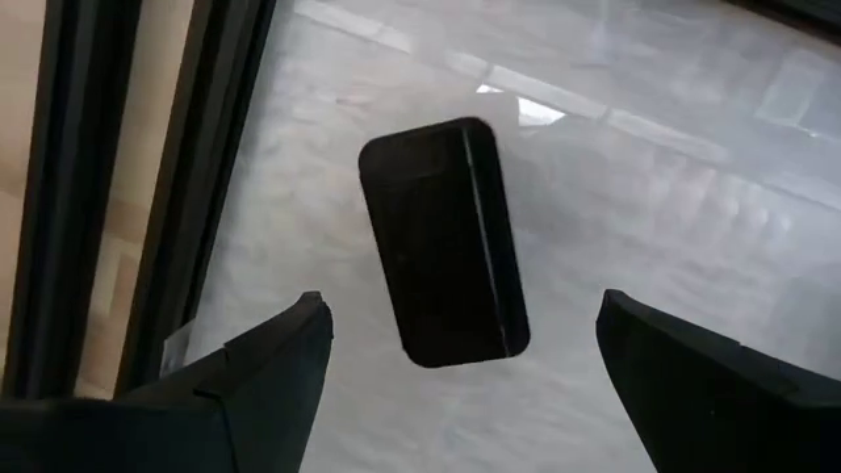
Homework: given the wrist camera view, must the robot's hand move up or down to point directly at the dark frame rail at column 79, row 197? up
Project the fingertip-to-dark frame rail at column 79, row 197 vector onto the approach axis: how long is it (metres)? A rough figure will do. 0.08 meters
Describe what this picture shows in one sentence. A black rectangular object with rounded corners lies on a shiny whitish surface between two dark gripper fingers, with black rails along the left side.
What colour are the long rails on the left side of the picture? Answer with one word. Black
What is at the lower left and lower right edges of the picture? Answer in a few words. Two dark gripper fingers
